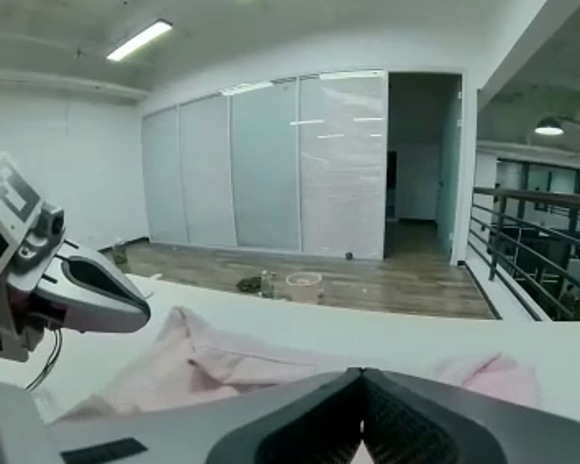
[request] Depth to the point at <559, 404>, please. Measure in feet.
[reply] 0.4 feet
[request] Where along the depth axis is the point at <426, 261>, counting from the camera?
A. 8.8 feet
B. 15.8 feet
[reply] A
[request] For this photo, is the point at <148, 268> or the point at <364, 27> closer to the camera?
A. the point at <364, 27>
B. the point at <148, 268>
[reply] A
[request] Tell me the distance from the viewpoint to the point at <384, 154>.
A. 1.9 feet
B. 8.8 feet
C. 18.7 feet
D. 4.1 feet
[reply] B
[request] For this image, determine the depth of the point at <295, 95>.
A. 9.9 feet
B. 5.2 feet
C. 18.8 feet
[reply] A
[request] Say the depth of the point at <302, 102>.
A. 18.7 feet
B. 9.8 feet
[reply] B
